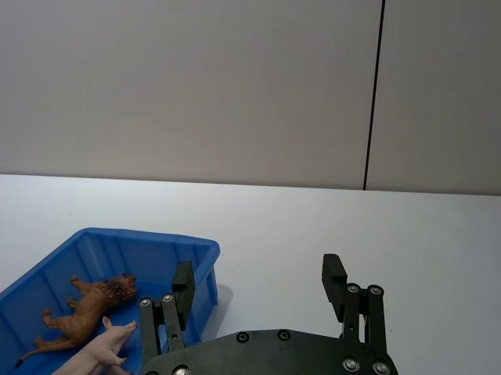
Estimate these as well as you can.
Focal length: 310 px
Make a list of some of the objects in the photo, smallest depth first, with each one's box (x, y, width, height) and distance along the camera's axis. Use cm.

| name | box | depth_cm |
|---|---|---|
| pink pig figurine | [52, 316, 85, 59] | 26.4 |
| brown lion figurine | [16, 273, 121, 94] | 32.2 |
| blue plastic bin | [0, 228, 220, 147] | 36.6 |

